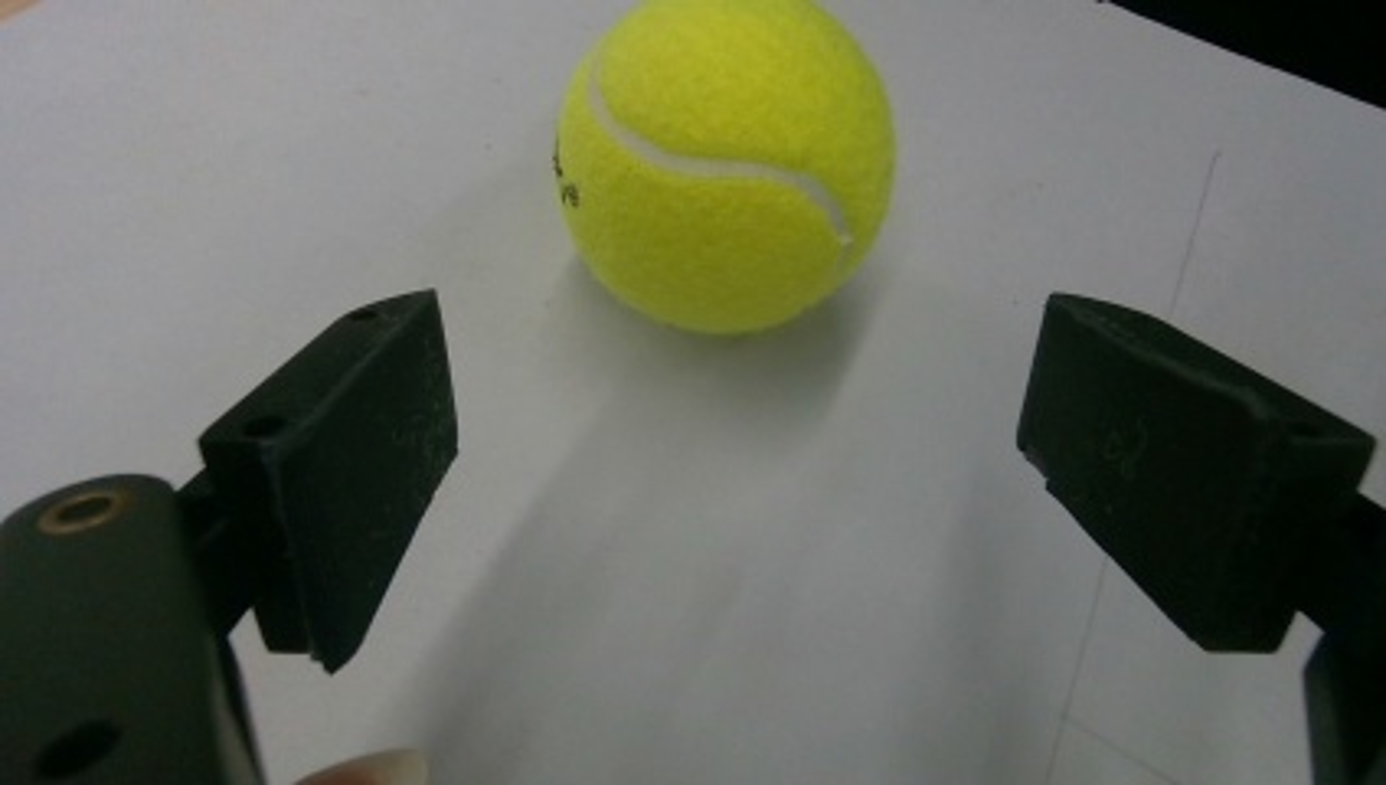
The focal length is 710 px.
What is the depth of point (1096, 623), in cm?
13.9
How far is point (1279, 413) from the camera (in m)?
0.07
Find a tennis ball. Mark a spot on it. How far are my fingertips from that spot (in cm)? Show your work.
Where the fingertips would meet: pixel (723, 361), depth ≈ 10.8 cm
Tennis ball: pixel (724, 155), depth ≈ 11.2 cm
Forward = object depth − fingertip depth = 11.2 − 10.8 = 0.4 cm
Right of the fingertips ≈ 0.0 cm
Down from the fingertips ≈ -3.3 cm
Total distance = √(forward² + right² + down²) = √(0.4² + 0.0² + (-3.3)²) = 3.3 cm
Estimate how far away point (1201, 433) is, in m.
0.07
